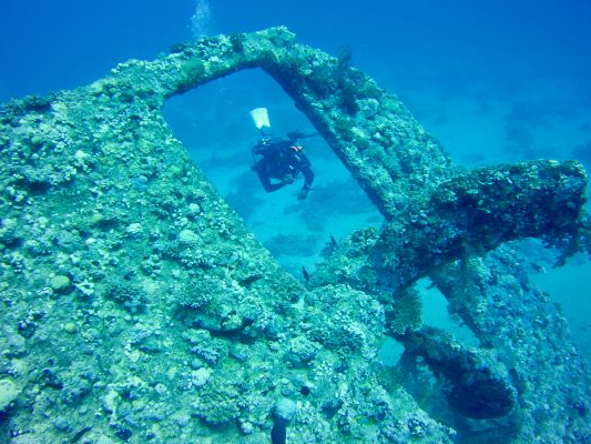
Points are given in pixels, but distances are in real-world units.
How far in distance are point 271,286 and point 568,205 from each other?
370cm

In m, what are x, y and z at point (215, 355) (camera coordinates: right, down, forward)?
(-0.86, 1.45, 3.77)

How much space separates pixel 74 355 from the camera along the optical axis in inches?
131

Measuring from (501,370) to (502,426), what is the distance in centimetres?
196

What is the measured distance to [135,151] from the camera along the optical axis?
191 inches

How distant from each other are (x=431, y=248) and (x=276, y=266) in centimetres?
213

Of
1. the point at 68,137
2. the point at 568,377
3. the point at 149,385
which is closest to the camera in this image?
the point at 149,385

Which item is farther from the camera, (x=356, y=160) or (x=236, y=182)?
(x=236, y=182)

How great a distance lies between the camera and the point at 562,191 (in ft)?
12.8

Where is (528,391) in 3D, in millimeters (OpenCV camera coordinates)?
(4193, 3042, 6147)

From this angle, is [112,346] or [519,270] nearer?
[112,346]

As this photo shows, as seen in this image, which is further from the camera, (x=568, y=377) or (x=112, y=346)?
(x=568, y=377)

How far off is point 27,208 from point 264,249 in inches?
112

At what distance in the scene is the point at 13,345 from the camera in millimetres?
3166

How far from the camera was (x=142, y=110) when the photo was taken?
523 cm

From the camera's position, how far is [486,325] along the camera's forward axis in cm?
625

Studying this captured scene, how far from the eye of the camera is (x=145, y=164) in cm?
481

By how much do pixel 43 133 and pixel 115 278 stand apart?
2.05 m

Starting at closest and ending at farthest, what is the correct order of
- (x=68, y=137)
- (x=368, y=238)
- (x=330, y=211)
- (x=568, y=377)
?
(x=68, y=137)
(x=368, y=238)
(x=568, y=377)
(x=330, y=211)

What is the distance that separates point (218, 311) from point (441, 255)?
298 centimetres

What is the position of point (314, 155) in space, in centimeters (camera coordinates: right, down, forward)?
(139, -481, 2521)

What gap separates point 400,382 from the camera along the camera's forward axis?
4277 millimetres

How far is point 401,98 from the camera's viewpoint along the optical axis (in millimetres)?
34031
